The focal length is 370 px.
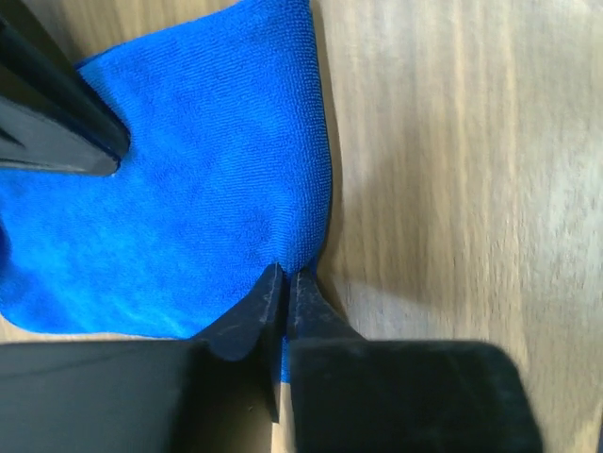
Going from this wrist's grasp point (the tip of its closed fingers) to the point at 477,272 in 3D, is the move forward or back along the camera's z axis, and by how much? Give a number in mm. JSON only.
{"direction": "back", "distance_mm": 18}

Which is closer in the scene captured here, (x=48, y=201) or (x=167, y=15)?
(x=167, y=15)

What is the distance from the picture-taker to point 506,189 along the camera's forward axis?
0.12 meters

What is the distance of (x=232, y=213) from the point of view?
161mm

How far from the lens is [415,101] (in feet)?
0.40

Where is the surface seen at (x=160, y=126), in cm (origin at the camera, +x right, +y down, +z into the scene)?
(-6.3, -4.6, 16.1)

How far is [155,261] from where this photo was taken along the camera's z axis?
0.19m

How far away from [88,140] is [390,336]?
0.15m

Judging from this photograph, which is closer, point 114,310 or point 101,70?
point 101,70

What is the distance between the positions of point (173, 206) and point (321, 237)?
7.5 cm

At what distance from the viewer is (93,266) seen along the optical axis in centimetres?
20.5

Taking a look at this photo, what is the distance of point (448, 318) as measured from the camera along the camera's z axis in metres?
0.14

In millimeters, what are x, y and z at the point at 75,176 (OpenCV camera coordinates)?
(-118, -29, 189)

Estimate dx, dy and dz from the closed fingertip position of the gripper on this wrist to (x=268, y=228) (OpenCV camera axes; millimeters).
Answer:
(-9, -17, 5)

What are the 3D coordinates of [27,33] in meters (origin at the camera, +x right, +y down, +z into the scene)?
(-0.110, -0.079, 0.146)

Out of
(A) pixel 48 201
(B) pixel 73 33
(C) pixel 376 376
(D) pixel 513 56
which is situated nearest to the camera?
(C) pixel 376 376

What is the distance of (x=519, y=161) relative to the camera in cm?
11.6

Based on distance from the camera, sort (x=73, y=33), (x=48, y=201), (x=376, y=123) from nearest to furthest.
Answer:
1. (x=376, y=123)
2. (x=73, y=33)
3. (x=48, y=201)

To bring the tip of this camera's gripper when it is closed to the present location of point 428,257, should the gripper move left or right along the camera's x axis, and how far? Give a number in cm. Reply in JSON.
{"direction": "right", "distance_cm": 5.2}

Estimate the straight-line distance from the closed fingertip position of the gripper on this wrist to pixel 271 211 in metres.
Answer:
0.03

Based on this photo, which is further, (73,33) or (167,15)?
(73,33)

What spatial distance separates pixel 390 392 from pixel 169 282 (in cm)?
17.1

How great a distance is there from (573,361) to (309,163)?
0.382 feet

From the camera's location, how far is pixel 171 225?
17.6 centimetres

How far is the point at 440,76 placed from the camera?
0.12 meters

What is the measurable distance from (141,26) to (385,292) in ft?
0.50

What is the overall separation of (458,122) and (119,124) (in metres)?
0.14
